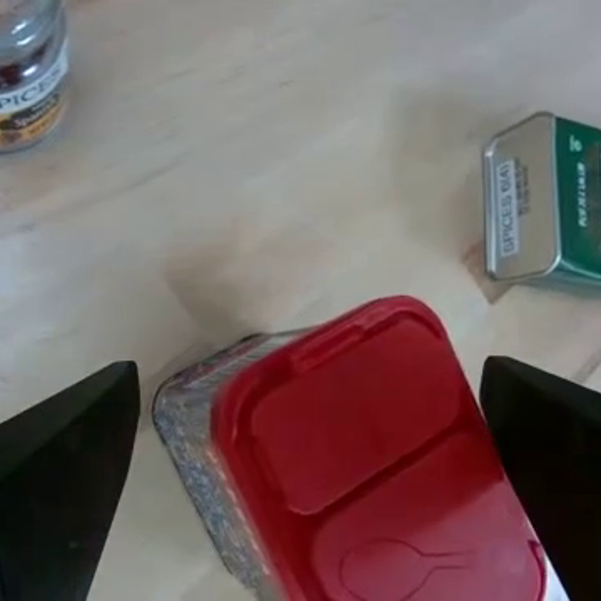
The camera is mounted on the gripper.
Operator: As the gripper's camera sees it, which way, up or down, to aim at the green tin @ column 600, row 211?
Robot: up
Operator: left or right to line up w/ the green tin?
Robot: right
Operator: Aligning with the red lid. Lateral correction? Vertical correction?
Robot: right: 7 millimetres; down: 0 millimetres
